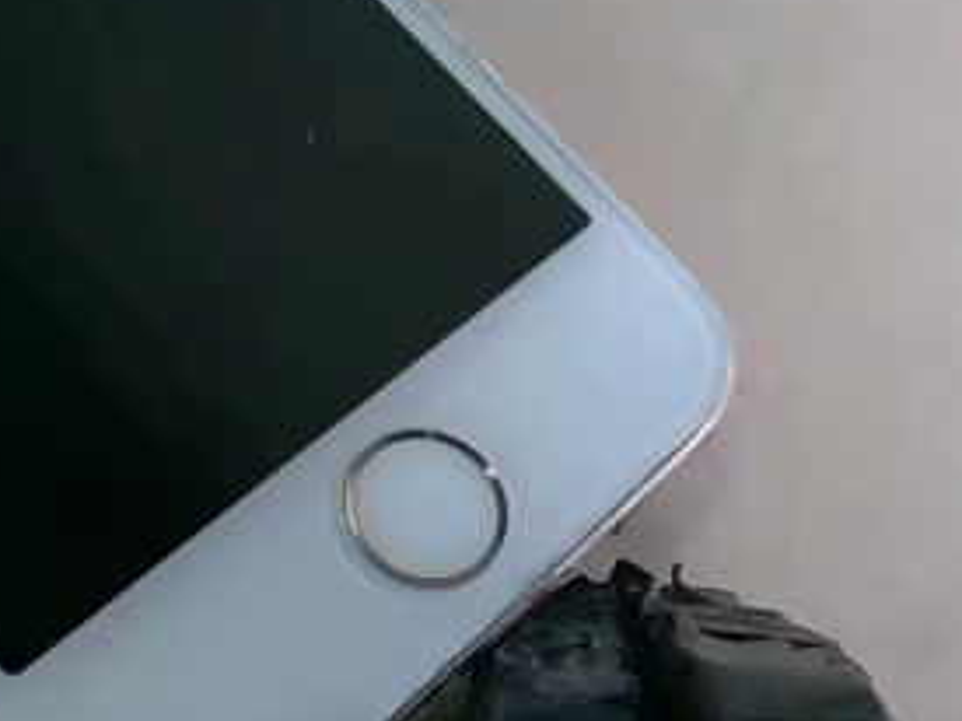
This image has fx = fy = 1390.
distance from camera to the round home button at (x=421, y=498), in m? 0.09
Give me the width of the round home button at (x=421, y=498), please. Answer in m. 0.01
